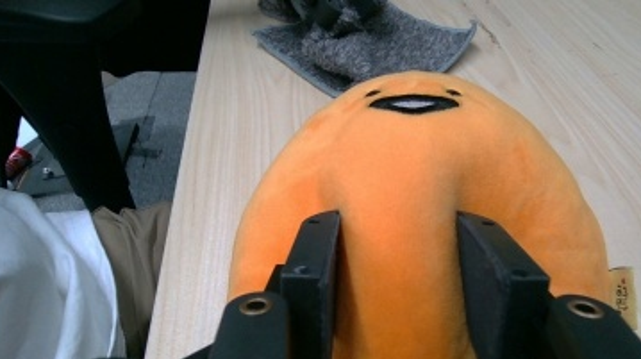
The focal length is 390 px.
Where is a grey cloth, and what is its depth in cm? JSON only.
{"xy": [393, 43], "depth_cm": 33.8}
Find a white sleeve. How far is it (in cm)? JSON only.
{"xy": [50, 322], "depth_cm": 24.5}
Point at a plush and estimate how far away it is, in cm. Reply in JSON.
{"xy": [418, 149], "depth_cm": 10.3}
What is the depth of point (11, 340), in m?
0.221
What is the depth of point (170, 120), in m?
1.407
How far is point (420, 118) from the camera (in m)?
0.117
